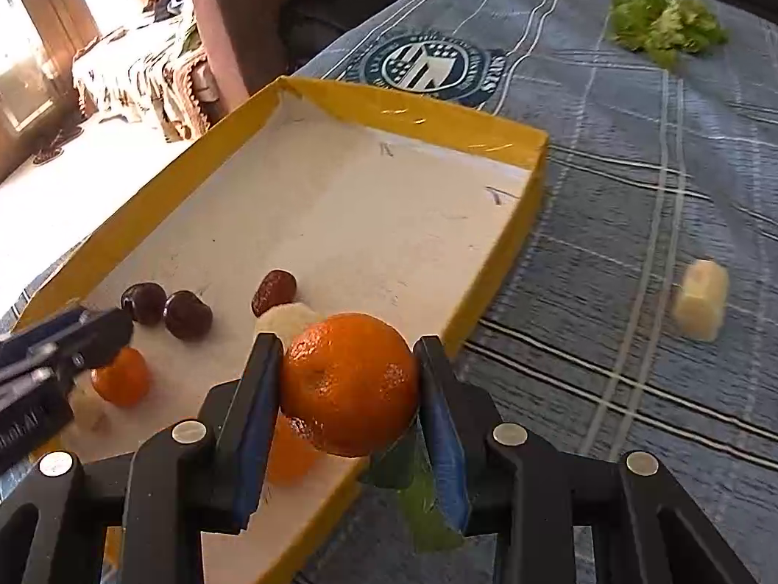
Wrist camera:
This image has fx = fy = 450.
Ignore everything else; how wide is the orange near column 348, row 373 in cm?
The real-world width of the orange near column 348, row 373 is close to 3.2cm.
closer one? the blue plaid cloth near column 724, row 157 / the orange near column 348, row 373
Of the blue plaid cloth near column 724, row 157 and the orange near column 348, row 373, the lower depth value goes to the orange.
